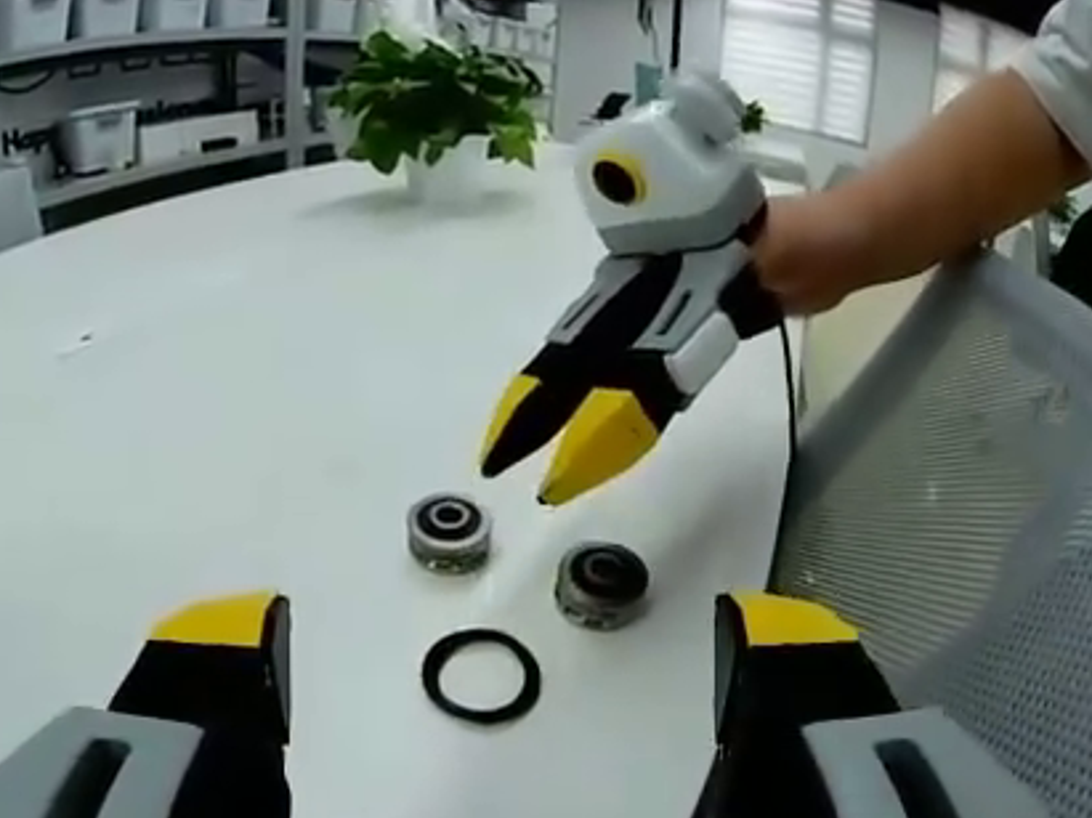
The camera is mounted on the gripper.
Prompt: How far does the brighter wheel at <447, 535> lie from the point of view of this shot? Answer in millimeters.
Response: About 255 mm.

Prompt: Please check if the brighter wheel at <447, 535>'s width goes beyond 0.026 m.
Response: Yes.

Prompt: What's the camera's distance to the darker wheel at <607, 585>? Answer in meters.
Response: About 0.232 m.

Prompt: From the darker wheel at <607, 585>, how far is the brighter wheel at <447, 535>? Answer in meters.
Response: About 0.079 m.

